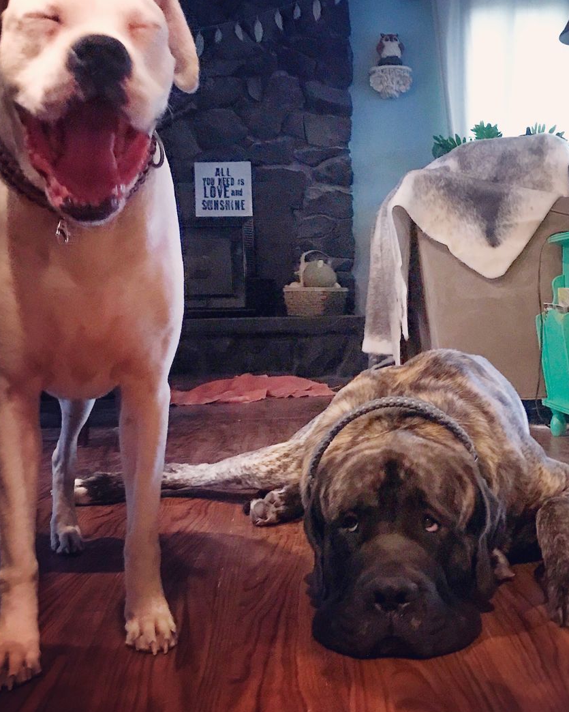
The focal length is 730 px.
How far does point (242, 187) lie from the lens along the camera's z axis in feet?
20.6

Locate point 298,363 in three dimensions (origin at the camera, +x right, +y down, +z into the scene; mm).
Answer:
(109, 62, 5841)

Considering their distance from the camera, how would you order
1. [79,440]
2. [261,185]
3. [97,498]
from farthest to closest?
1. [261,185]
2. [79,440]
3. [97,498]

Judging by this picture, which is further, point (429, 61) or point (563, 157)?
point (429, 61)

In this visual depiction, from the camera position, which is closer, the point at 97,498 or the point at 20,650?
the point at 20,650

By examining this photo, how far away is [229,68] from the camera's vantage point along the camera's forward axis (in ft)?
20.5

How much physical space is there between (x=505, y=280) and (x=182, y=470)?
187cm

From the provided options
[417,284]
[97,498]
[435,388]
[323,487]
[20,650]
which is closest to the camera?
[20,650]

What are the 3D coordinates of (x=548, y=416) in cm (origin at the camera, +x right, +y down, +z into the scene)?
(133, 30, 370)

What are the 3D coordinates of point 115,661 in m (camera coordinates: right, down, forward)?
(-0.27, 0.48, 1.16)

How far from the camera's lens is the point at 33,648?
1.12 m

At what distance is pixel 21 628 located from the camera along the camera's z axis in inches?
44.5

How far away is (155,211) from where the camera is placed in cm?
118

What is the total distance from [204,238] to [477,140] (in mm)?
2808

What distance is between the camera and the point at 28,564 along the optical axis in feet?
3.82

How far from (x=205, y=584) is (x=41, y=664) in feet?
1.42

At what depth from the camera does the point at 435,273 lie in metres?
3.46

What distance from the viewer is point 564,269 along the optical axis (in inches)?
126

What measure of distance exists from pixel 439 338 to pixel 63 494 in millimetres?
2148

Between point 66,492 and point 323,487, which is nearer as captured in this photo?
point 323,487

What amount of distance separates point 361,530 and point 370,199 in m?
5.59

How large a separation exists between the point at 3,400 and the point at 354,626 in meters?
0.66

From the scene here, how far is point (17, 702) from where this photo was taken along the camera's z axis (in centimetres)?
103
